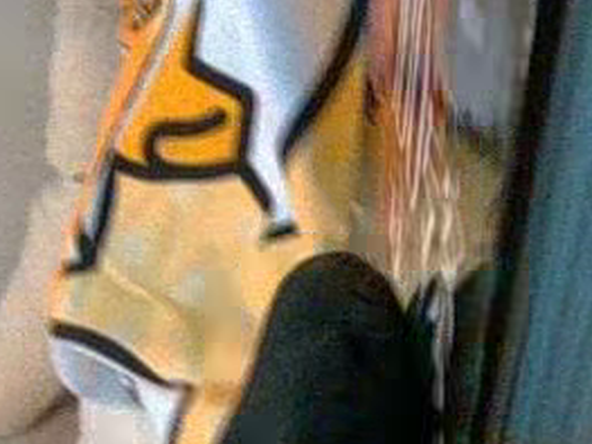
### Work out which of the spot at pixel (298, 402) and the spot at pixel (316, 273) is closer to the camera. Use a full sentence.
Looking at the spot at pixel (298, 402) and the spot at pixel (316, 273), the camera sits closer to the spot at pixel (298, 402).

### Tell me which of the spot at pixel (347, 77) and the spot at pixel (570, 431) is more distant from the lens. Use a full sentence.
Out of the spot at pixel (347, 77) and the spot at pixel (570, 431), the one further from the camera is the spot at pixel (347, 77).

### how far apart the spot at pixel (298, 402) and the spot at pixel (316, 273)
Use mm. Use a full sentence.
The straight-line distance between the spot at pixel (298, 402) and the spot at pixel (316, 273) is 22 millimetres.

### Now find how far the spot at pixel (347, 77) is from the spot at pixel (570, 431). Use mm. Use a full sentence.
The spot at pixel (347, 77) lies at a distance from the spot at pixel (570, 431) of about 165 millimetres.

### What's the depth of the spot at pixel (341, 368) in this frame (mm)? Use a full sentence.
Looking through the camera, the spot at pixel (341, 368) is about 70 millimetres away.

